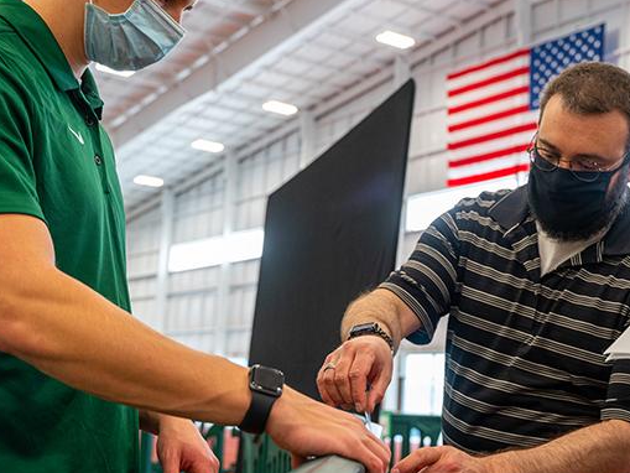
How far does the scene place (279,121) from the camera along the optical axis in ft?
82.2

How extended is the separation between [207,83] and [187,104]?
0.95m

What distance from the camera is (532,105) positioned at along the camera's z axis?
16474 millimetres

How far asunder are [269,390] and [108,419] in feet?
1.29

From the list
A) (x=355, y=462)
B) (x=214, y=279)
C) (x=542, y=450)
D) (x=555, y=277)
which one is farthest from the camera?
(x=214, y=279)

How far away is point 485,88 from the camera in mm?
17860

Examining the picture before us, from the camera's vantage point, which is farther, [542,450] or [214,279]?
[214,279]

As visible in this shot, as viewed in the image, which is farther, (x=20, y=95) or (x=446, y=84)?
(x=446, y=84)

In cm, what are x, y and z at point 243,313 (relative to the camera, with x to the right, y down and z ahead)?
(-180, 195, 2536)

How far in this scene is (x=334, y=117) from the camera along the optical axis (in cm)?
2346

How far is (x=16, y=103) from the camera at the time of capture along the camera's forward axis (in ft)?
4.49

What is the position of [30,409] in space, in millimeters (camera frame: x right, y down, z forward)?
(-385, 234, 1393)

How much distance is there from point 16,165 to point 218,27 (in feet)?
64.6

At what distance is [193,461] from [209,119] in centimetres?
2350

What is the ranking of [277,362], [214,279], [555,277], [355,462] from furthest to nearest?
[214,279] → [277,362] → [555,277] → [355,462]

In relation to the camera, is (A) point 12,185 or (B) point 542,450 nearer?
(A) point 12,185

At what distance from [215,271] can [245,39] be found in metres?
8.46

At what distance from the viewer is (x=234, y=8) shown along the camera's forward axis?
19484mm

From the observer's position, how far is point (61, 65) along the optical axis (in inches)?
62.8

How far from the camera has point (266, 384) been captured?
123 centimetres

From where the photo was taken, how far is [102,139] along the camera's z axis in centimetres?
176

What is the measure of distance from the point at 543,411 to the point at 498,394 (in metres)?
0.10

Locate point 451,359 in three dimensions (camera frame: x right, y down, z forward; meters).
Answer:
(0.32, 0.29, 2.29)
